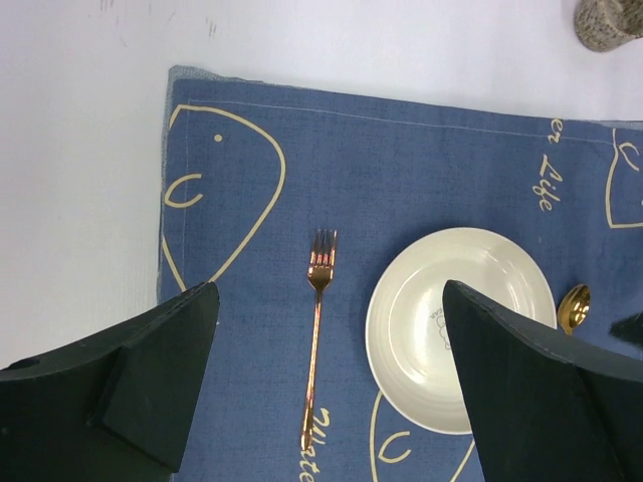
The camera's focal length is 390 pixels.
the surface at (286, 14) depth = 14.7 in.
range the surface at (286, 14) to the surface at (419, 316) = 12.6 in.
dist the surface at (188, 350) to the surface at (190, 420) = 0.9 in.
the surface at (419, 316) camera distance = 15.3 in.
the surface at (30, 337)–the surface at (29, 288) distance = 1.7 in.
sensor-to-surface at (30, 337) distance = 13.3 in.
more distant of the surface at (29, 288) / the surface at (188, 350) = The surface at (29, 288).
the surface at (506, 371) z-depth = 3.7 in.
